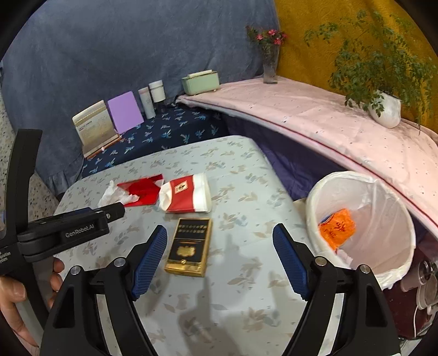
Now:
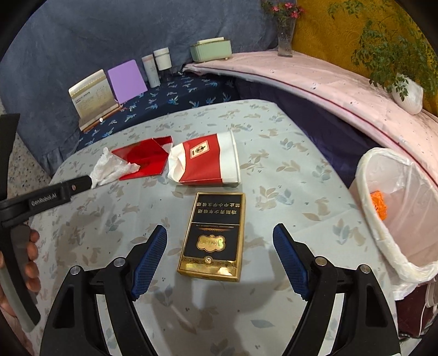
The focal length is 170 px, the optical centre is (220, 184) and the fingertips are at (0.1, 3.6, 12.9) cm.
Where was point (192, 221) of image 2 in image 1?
[174, 237]
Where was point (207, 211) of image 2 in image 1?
[185, 230]
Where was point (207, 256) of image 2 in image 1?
[183, 259]
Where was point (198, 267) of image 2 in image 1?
[177, 266]
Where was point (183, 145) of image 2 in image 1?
[170, 183]
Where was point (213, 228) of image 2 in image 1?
[187, 241]
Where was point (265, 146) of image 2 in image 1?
[233, 181]
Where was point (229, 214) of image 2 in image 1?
[199, 233]
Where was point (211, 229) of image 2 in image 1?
[187, 242]
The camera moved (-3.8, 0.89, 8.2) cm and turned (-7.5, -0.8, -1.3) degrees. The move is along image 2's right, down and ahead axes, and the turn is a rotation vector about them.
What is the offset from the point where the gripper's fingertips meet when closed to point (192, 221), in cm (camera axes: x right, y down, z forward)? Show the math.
Match in image 1: (174, 237)
Lens distortion: too large to triangulate
Estimated depth ≈ 16.7 cm
Right of the camera ≈ -2.8 cm
Down from the camera ≈ 3.8 cm
From the fingertips = (right, down, depth) − fingertips = (-2.8, 3.8, 16.7) − (0.1, 3.6, 12.9) = (-2.9, 0.2, 3.8) cm
Is that point where the fingertips would close? no
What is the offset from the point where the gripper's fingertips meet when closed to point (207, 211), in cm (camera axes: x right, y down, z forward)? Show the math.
Match in image 1: (185, 230)
Lens distortion: too large to triangulate
Estimated depth ≈ 17.2 cm
Right of the camera = (x − centre x) × depth / focal length = (207 − 220) × 17.2 / 170 = -1.3 cm
Down from the camera = (y − centre y) × depth / focal length = (211 − 184) × 17.2 / 170 = 2.7 cm
From the fingertips = (right, down, depth) − fingertips = (-1.3, 2.7, 17.2) − (0.1, 3.6, 12.9) = (-1.4, -0.9, 4.3) cm
Is that point where the fingertips would close? no
